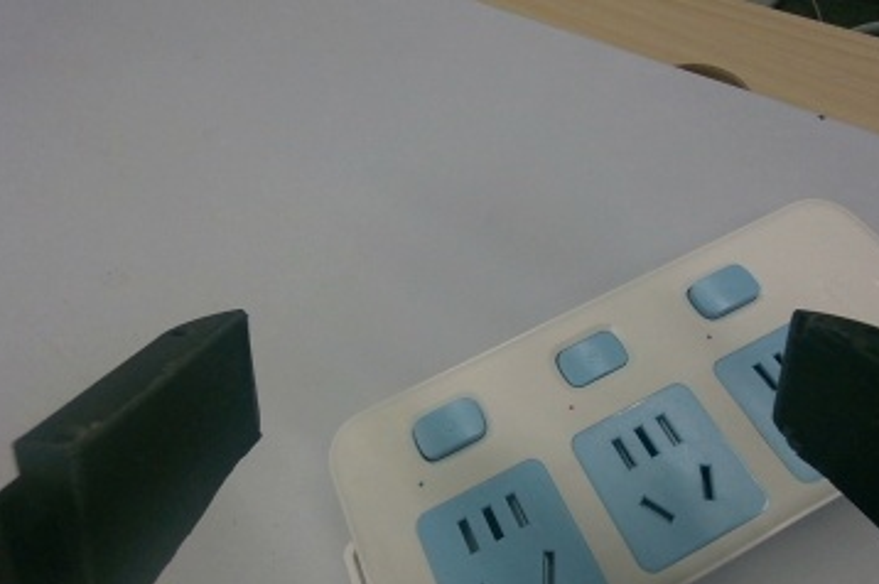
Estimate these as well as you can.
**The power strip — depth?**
129 millimetres

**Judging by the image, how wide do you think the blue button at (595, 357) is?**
11 millimetres

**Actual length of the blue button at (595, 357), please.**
17 millimetres

